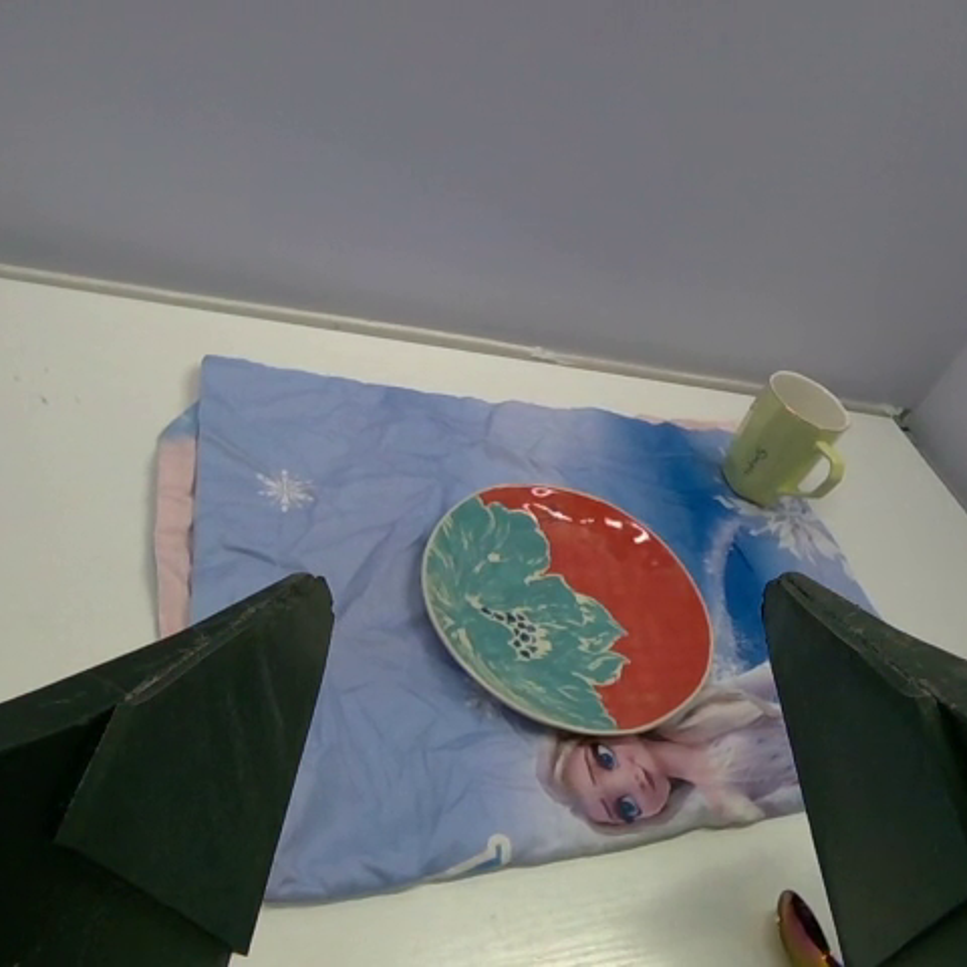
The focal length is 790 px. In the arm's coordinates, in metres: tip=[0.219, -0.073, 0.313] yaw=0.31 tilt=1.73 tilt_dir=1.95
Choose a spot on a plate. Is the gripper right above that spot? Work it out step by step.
Plate: pixel (565, 605)
Where the gripper would land: below the image
Gap right in the image ≈ 0.110 m
Gap up in the image ≈ 0.272 m
Image right, in the arm's axes = (cos(yaw), sin(yaw)) = (cos(0.31), sin(0.31)) = (0.952, 0.305)
Image up, in the arm's axes = (-sin(yaw), cos(yaw)) = (-0.305, 0.952)
Move = gap right * image right + gap up * image up = 0.110 * (0.952, 0.305) + 0.272 * (-0.305, 0.952) = (0.022, 0.292) m
New position = tip + move = (0.219, -0.073) + (0.022, 0.292) = (0.241, 0.219) m
Length of the move = sqrt(0.022^2 + 0.292^2) = 0.293 m
Lined up (within 0.02 m)? 0.293 >= 0.02, so no
